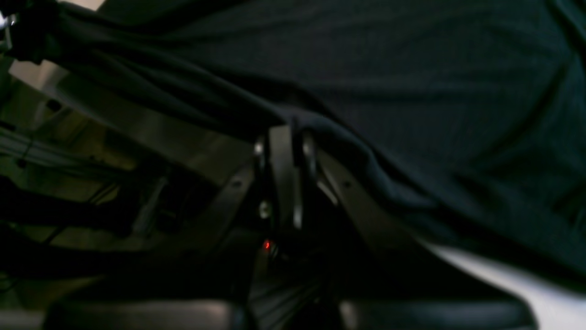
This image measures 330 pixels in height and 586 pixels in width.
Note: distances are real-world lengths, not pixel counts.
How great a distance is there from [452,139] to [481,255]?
0.078 meters

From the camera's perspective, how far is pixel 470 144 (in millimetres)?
174

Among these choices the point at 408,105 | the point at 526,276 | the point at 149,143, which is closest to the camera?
the point at 526,276

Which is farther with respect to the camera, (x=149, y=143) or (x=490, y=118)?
(x=149, y=143)

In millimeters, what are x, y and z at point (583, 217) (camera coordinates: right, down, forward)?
(171, 31, 144)

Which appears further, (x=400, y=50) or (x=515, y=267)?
(x=400, y=50)

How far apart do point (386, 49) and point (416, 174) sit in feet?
0.381

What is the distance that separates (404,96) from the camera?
19.5 cm

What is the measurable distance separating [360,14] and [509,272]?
0.224 meters

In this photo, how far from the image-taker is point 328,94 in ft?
0.661

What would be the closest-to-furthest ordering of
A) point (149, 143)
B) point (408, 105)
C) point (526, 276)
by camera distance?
point (526, 276)
point (408, 105)
point (149, 143)

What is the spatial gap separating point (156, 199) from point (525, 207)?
1.143 meters

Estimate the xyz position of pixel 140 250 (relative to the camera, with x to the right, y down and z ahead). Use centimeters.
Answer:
(-63.1, 34.8, 102.7)

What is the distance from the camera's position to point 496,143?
0.172 metres

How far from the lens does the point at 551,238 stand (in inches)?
5.43

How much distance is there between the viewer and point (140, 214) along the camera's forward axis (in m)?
1.046

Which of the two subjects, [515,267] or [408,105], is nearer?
[515,267]

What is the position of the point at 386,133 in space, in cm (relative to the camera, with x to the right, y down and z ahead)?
(6.8, -2.4, 18.5)

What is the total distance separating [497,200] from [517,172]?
0.110 feet

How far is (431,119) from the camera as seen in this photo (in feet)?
0.616

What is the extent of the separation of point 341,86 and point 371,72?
31mm

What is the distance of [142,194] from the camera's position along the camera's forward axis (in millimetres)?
1082

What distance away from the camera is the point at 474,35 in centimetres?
19.7
